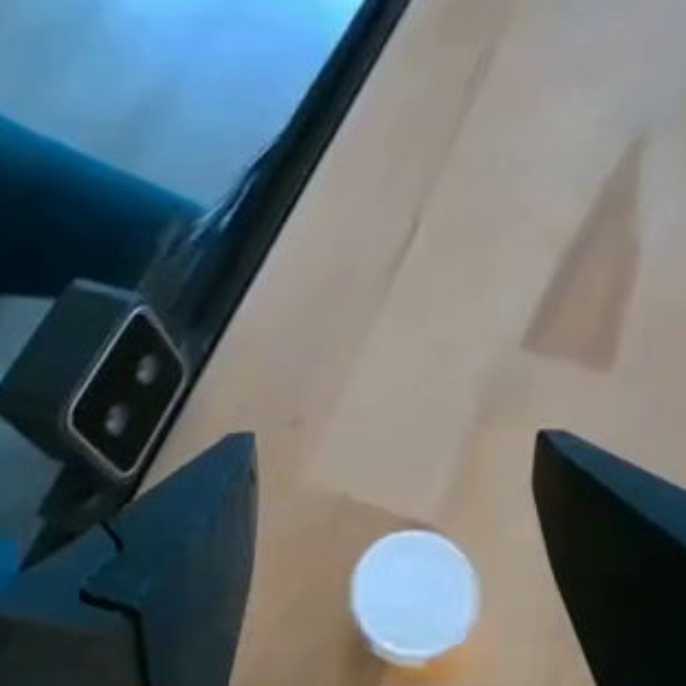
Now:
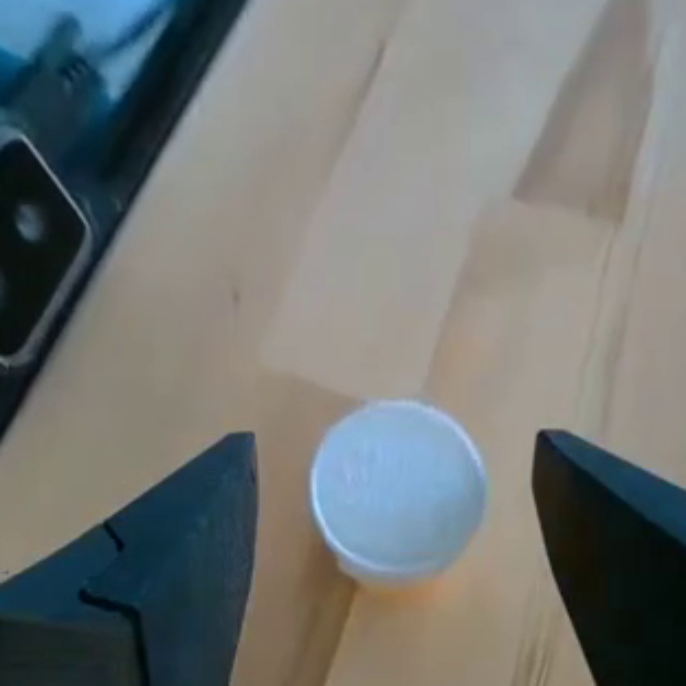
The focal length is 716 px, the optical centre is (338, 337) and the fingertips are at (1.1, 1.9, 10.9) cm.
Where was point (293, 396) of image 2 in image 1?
[338, 511]
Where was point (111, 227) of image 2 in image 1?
[198, 366]
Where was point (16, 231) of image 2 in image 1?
[136, 377]
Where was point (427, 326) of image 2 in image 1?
[446, 453]
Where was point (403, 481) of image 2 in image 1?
[419, 589]
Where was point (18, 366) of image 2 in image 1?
[128, 477]
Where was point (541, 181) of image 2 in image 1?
[545, 333]
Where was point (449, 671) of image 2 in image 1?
out of view
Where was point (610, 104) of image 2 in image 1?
[603, 267]
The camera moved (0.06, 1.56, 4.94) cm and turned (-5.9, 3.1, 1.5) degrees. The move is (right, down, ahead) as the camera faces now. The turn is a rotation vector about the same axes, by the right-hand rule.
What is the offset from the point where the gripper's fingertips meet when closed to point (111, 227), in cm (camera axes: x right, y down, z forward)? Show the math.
In image 1: (198, 366)
Lens distortion: small
Without the rotation = (198, 366) rotated by (5.9, -3.1, -1.5) degrees = (157, 296)
Shift in y = 296 - 227 = 69 px
Pixels from centre = 296 - 337 = -41 px
Depth = (focal length * move down - pixels from centre * move ahead) / shift = (716 * 1.56 - (-41) * 4.94) / 69 = (1116.96 - (-202.54)) / 69 = 1319.5 / 69 = 19.1 cm
Right of the camera = (x - centre x) * depth / focal length = (111 - 338) * 19.1 / 716 = -6.1 cm
Down from the camera = (y - centre y) * depth / focal length = (227 - 337) * 19.1 / 716 = -2.9 cm
Offset = (right, down, depth) - fingertips = (-6.1, -2.9, 19.1) - (1.1, 1.9, 10.9) = (-7.2, -4.8, 8.2) cm
If I closed now, would that point be between the fingertips? no
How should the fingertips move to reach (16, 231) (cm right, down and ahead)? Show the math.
In image 1: (136, 377)
Lens distortion: small
Without the rotation = (136, 377) rotated by (5.9, -3.1, -1.5) degrees = (94, 309)
Shift in x = 94 - 16 = 78 px
Pixels from centre = 94 - 338 = -244 px
Depth = (focal length * move right - pixels from centre * move ahead) / shift = (716 * 0.06 - (-244) * 4.94) / 78 = (42.96 - (-1205.36)) / 78 = 1248.32 / 78 = 16.0 cm
Right of the camera = (x - centre x) * depth / focal length = (16 - 338) * 16.0 / 716 = -7.2 cm
Down from the camera = (y - centre y) * depth / focal length = (231 - 337) * 16.0 / 716 = -2.4 cm
Offset = (right, down, depth) - fingertips = (-7.2, -2.4, 16.0) - (1.1, 1.9, 10.9) = (-8.3, -4.3, 5.1) cm
If I closed now, would that point be between the fingertips? no
